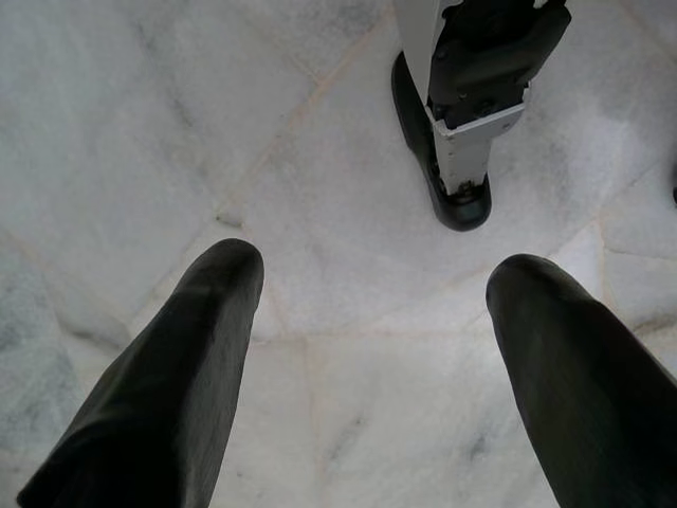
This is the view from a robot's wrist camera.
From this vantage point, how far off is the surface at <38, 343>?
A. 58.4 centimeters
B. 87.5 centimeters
A.
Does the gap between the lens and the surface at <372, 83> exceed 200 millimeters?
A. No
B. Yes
B.
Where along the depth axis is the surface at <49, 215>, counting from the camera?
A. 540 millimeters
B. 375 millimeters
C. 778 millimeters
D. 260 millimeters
A.
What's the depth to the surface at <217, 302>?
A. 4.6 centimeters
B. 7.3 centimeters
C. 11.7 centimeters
B.
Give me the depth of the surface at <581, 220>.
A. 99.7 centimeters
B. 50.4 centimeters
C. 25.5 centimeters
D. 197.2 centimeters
B.
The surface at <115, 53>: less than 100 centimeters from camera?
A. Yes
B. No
A.
